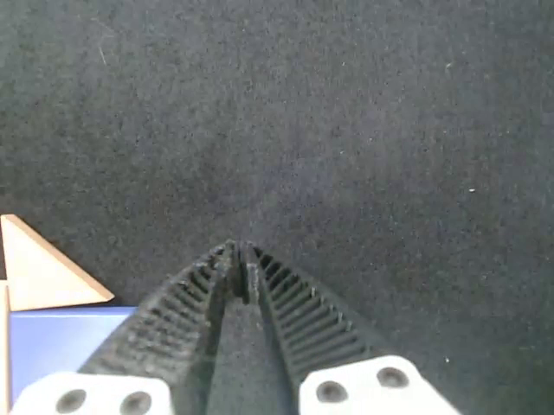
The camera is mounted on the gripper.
what is distance of the tan triangle at (39, 267) to the camera
(A) 14.2 centimeters
(B) 7.9 centimeters
(C) 4.4 centimeters
(D) 2.4 centimeters
-> A
is the camera less than 10 centimeters away from the spot at pixel (345, 34)
(A) Yes
(B) No
-> B
How far is the dark blue triangle at (61, 337) from me, looking through this camera?
(A) 14.1 centimeters
(B) 10.1 centimeters
-> A
Let me know the depth of the spot at pixel (123, 225).
(A) 21.1 centimeters
(B) 14.8 centimeters
-> B
The spot at pixel (152, 209) is how far from the camera?
(A) 30.1 centimeters
(B) 14.8 centimeters
-> B
How far from the spot at pixel (123, 225) is the tan triangle at (39, 267)?
(A) 5.8 centimeters
(B) 3.2 centimeters
(C) 1.8 centimeters
(D) 10.4 centimeters
-> B
